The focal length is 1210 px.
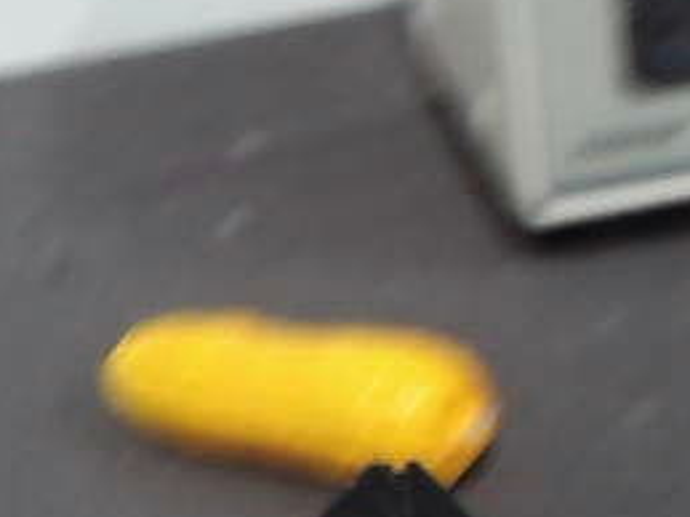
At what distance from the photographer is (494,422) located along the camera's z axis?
394mm

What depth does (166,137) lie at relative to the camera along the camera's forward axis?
643mm

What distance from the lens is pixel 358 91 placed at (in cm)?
65.8

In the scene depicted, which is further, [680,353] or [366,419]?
[680,353]

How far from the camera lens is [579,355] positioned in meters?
0.422

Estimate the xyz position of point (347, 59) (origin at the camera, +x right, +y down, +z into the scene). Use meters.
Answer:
(0.002, -0.115, 0.700)

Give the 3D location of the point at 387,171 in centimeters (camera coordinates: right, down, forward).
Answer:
(2.0, -4.1, 57.0)

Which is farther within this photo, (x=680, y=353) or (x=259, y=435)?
(x=680, y=353)

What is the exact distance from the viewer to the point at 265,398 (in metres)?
0.371

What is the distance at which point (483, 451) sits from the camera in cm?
38.6

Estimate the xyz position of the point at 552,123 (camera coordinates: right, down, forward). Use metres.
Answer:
(0.075, -0.049, 0.434)

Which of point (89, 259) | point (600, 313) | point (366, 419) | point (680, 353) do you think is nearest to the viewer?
point (366, 419)

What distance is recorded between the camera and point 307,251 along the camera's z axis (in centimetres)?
51.6

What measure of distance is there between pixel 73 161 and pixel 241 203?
11.9cm

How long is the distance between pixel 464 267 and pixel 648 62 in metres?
0.111

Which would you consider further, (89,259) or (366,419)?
(89,259)

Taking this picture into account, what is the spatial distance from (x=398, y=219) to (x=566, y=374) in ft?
0.457

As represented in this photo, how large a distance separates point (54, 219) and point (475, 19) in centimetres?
23.5

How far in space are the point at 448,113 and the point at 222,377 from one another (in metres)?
0.273

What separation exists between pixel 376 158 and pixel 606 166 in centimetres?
16.3

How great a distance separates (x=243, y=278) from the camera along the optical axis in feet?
1.661

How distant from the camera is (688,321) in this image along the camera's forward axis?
42.9cm

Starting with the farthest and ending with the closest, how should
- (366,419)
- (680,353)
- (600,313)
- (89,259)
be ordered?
(89,259), (600,313), (680,353), (366,419)
